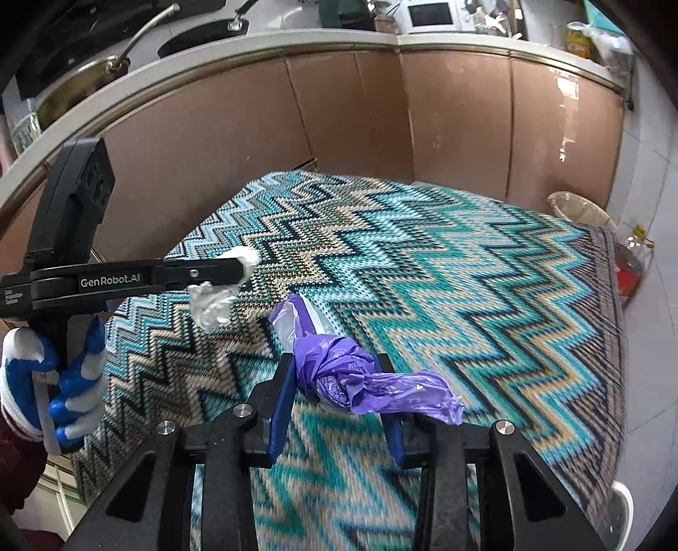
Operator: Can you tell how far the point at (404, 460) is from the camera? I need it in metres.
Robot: I'd estimate 0.06 m.
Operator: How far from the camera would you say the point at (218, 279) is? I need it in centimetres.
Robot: Somewhere near 16 cm.
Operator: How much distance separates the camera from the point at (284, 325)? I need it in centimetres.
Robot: Somewhere near 15 cm.
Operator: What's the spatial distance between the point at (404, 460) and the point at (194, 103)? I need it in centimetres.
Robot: The distance is about 58 cm.
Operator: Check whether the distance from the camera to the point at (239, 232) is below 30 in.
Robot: Yep.
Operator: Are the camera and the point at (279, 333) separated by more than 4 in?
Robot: Yep.
